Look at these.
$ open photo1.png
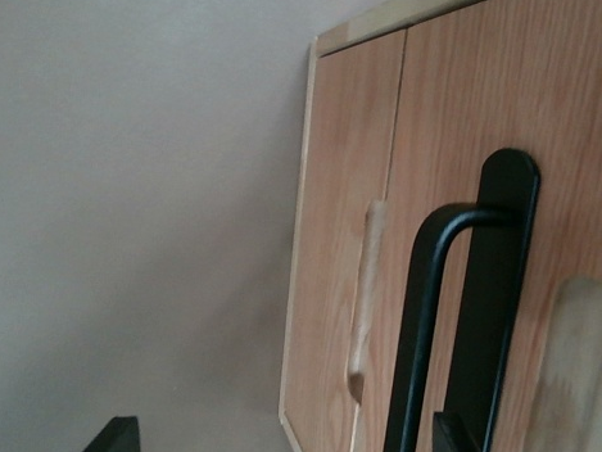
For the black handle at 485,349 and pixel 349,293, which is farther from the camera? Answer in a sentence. Pixel 349,293 is more distant.
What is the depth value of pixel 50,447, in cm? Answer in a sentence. That's 41.1 centimetres.
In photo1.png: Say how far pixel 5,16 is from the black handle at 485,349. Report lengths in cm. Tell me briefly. Approximately 36.5 centimetres.
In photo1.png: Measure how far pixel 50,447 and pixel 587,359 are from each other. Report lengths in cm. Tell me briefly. ~42.0 centimetres
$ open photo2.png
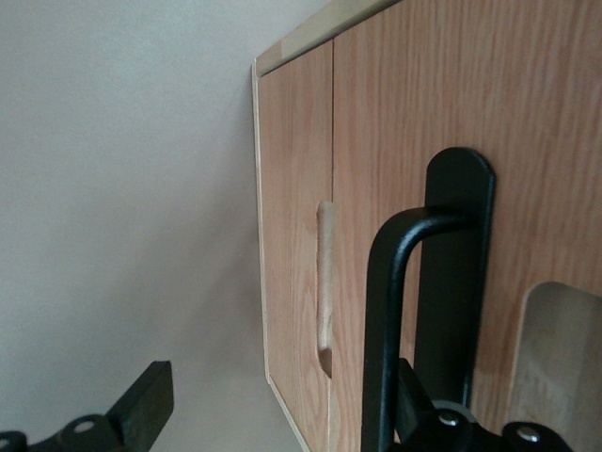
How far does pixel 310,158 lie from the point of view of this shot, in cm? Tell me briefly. Close to 24.5 centimetres.
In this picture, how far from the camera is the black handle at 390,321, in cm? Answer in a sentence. I'd estimate 12.3 centimetres.
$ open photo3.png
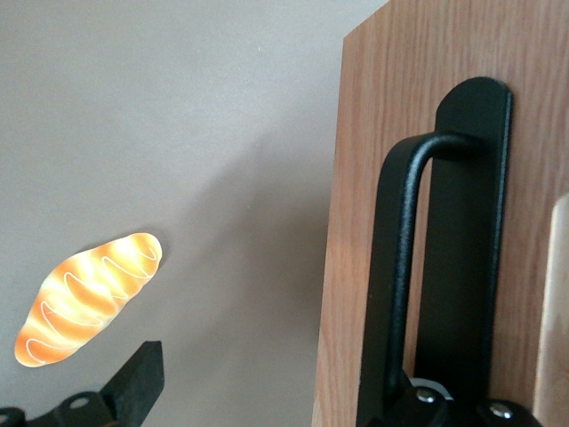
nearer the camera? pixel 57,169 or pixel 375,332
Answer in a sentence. Pretty sure it's pixel 375,332.
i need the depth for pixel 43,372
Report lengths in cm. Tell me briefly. Estimated at 30.4 centimetres.
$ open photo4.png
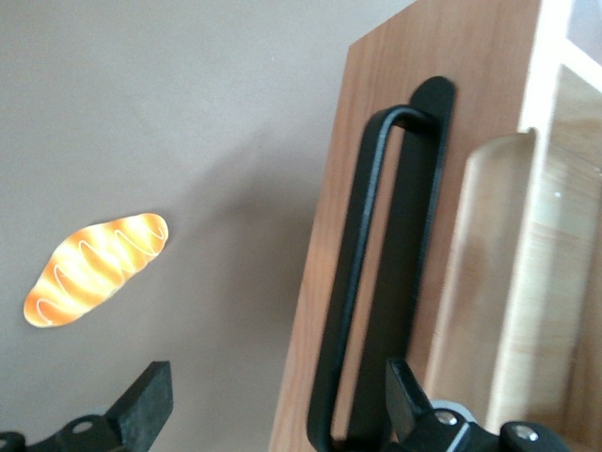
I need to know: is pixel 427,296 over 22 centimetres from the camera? No.
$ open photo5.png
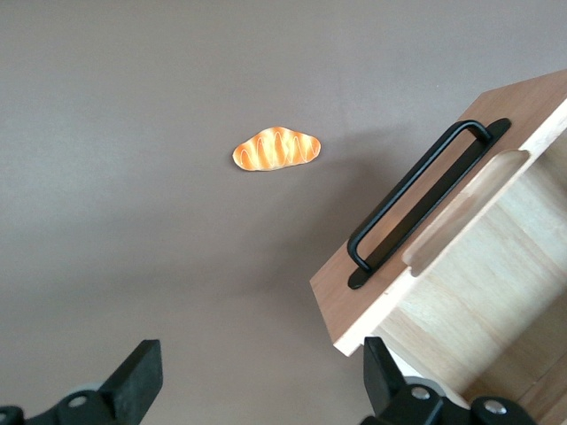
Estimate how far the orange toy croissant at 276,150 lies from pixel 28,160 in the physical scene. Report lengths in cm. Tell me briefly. About 38.2 centimetres, straight-line.
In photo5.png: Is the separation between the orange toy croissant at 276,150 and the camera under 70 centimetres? Yes.
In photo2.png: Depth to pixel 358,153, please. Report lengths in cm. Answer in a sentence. The camera is 19.1 centimetres from pixel 358,153.
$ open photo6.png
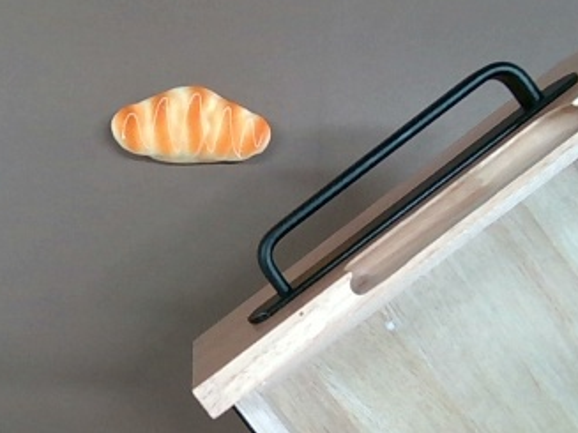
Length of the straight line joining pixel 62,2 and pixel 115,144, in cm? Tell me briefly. ~13.2 centimetres
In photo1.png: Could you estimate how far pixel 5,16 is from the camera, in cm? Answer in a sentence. The camera is 34.5 centimetres from pixel 5,16.
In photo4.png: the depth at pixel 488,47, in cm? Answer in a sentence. It's 15.8 centimetres away.
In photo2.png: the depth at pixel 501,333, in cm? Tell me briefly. Somewhere near 12.3 centimetres.
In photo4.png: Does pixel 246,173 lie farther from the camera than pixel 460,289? Yes.
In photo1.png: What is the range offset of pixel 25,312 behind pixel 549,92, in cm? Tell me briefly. by 21.8 centimetres
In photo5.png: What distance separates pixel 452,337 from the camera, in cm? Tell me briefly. Close to 40.1 centimetres.
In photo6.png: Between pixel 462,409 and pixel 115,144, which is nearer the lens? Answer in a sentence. Pixel 462,409 is the nearer one.
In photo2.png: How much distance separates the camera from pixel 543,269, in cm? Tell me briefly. Estimated at 10.8 centimetres.
